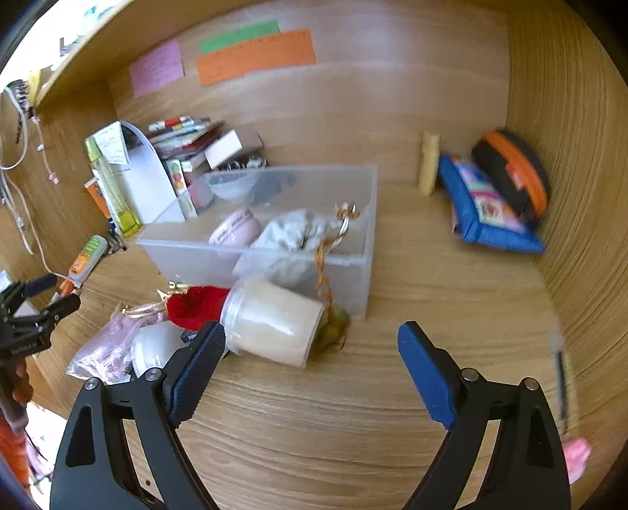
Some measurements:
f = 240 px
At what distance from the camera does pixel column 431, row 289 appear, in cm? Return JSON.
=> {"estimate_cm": 22.7}
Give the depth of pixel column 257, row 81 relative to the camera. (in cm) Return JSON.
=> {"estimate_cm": 30.9}
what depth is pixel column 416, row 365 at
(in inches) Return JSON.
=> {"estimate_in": 3.3}
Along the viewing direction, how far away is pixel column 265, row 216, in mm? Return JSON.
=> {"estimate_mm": 352}
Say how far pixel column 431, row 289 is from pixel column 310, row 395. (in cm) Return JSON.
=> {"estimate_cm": 15.6}
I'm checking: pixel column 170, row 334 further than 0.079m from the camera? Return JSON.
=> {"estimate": true}
